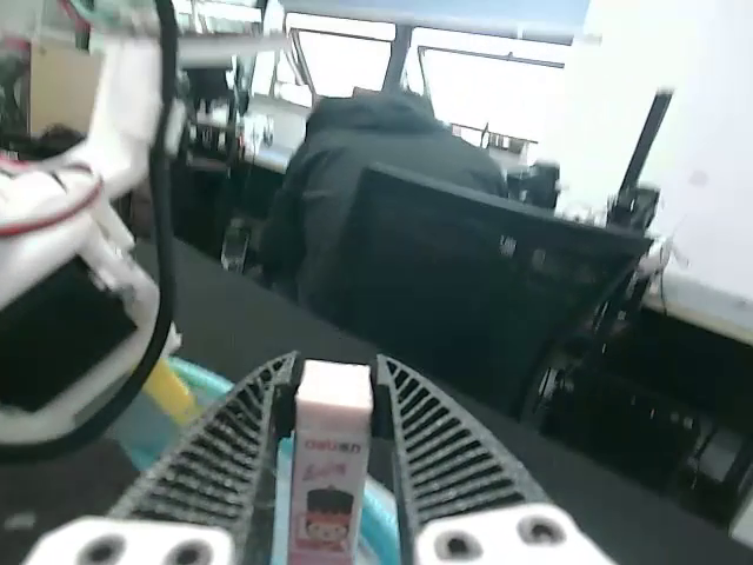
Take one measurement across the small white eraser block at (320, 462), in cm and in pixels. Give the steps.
Real size: about 1.8 cm
Opposite edges: (290, 461), (367, 465)
Apparent size = sqrt((367 - 290)^2 + (465 - 461)^2) = 77 px
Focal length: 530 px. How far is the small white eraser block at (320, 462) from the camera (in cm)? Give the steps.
Depth = focal length * real size / apparent size = 530 * 1.8 / 77 = 12.4 cm
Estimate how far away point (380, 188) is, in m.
0.716
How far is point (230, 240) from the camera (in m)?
2.511
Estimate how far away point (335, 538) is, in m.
0.132
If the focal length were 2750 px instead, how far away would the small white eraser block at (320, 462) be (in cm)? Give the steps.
Depth = focal length * real size / apparent size = 2750 * 1.8 / 77 = 64.3 cm
